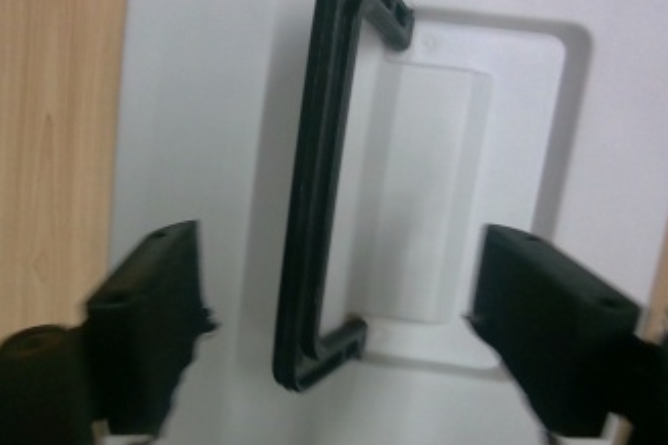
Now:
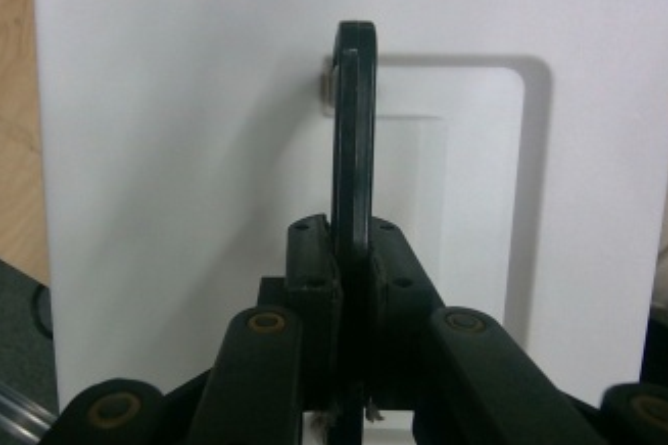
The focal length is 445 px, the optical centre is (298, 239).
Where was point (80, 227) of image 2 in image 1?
out of view
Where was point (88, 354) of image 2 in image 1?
out of view
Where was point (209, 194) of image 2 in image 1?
out of view
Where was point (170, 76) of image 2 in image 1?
out of view
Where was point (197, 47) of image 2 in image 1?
out of view
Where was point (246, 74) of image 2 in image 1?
out of view
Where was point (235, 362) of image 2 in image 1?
on the gripper
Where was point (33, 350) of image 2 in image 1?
out of view
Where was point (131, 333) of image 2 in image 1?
out of view
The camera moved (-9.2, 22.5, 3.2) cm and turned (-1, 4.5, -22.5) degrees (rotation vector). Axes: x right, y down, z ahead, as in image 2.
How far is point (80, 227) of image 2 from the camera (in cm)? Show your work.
Same point in image 1: out of view, so can't triangulate
Depth ≈ 18.0 cm
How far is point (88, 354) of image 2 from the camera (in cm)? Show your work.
Same point in image 1: out of view, so can't triangulate
Depth ≈ 18.8 cm
